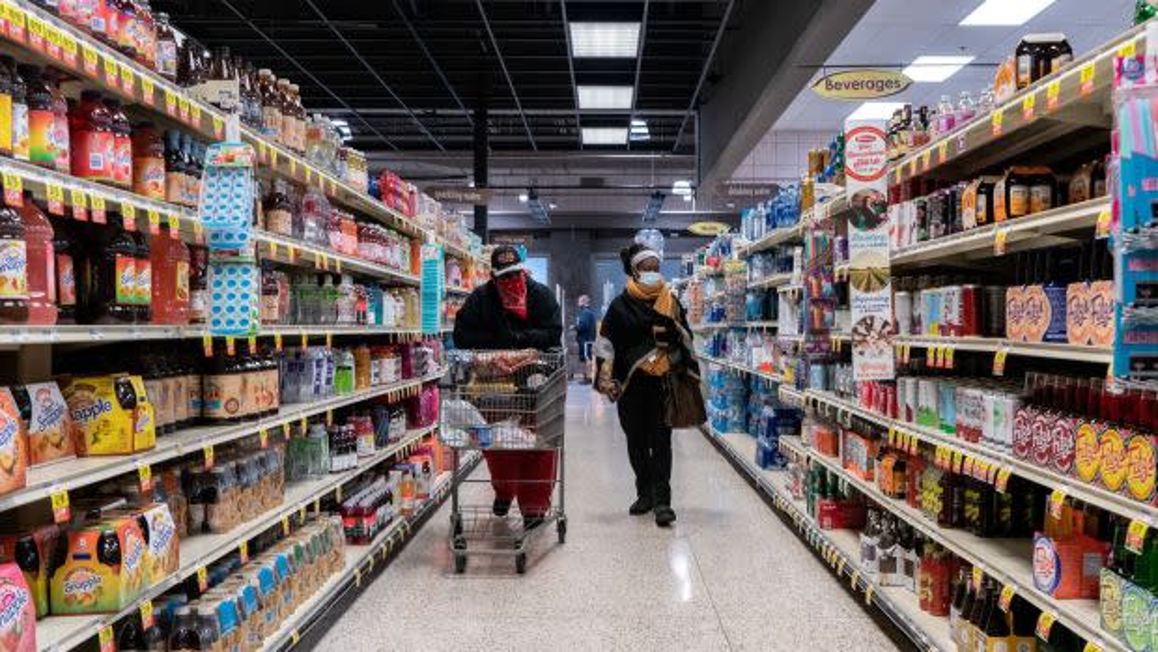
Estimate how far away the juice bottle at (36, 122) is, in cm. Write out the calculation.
Opposite edges: (35, 66), (48, 167)
Real size ~ 26.0 cm
Apparent size = sqrt((48 - 35)**2 + (167 - 66)**2) = 102 px
Focal length ~ 870 px
Distance = focal length * real size / apparent size = 870 * 26.0 / 102 = 221.8 cm
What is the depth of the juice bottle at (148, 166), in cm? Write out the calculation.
Opposite edges: (148, 123), (150, 198)
Real size ~ 23.4 cm
Apparent size = sqrt((150 - 148)**2 + (198 - 123)**2) = 75 px
Distance = focal length * real size / apparent size = 870 * 23.4 / 75 = 271.4 cm
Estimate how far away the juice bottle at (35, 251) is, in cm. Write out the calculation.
Opposite edges: (31, 198), (41, 324)
Real size ~ 32.1 cm
Apparent size = sqrt((41 - 31)**2 + (324 - 198)**2) = 126 px
Distance = focal length * real size / apparent size = 870 * 32.1 / 126 = 221.6 cm
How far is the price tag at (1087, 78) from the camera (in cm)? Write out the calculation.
Opposite edges: (1087, 62), (1087, 94)
Real size ~ 8.5 cm
Apparent size = 94 - 62 = 32 px
Distance = focal length * real size / apparent size = 870 * 8.5 / 32 = 231.1 cm
